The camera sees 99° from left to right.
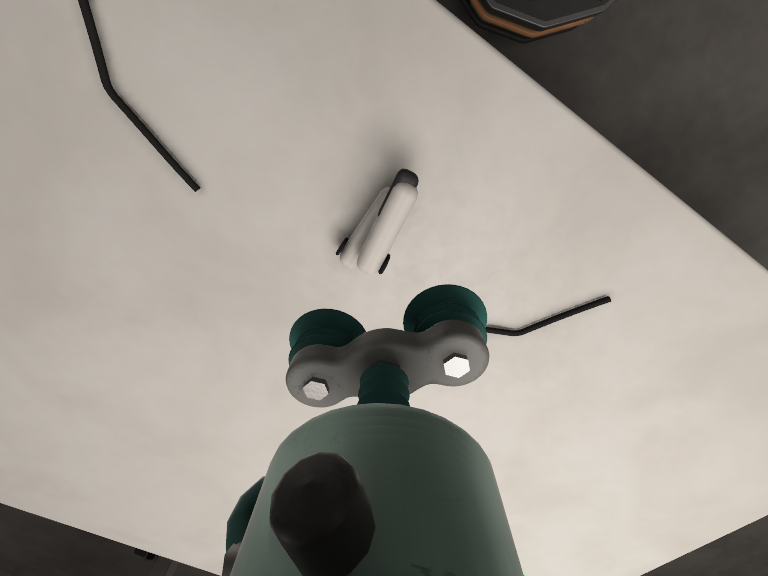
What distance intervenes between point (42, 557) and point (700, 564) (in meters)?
5.150

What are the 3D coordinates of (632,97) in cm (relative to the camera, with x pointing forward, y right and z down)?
(111.2, 84.3, -64.7)

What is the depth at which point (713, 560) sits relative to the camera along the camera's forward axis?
91.11 inches

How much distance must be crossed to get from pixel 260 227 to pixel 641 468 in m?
1.092

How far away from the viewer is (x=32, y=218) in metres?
0.618

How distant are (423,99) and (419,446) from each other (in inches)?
21.60

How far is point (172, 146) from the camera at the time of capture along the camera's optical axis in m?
0.549

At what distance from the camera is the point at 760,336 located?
2.162 ft

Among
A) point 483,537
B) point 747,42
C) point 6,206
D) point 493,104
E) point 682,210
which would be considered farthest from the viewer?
point 747,42

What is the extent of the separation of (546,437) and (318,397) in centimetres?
88.5

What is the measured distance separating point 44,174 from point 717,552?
3.931 meters

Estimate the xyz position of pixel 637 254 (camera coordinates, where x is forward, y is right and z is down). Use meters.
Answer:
(0.595, 0.461, -0.061)

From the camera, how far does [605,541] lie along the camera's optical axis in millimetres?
999

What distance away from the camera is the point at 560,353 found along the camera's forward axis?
0.699 m

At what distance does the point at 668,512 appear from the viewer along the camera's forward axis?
3.026 ft

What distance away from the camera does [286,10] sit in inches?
18.18

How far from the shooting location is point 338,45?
1.565 feet

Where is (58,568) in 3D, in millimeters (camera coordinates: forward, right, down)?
(2820, -2802, 2415)

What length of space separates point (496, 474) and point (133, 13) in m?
1.190

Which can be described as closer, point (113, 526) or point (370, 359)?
point (370, 359)

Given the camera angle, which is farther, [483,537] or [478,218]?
[478,218]

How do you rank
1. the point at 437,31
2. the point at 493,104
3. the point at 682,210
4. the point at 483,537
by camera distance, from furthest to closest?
the point at 682,210, the point at 493,104, the point at 437,31, the point at 483,537

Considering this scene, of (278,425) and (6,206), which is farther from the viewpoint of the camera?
(278,425)
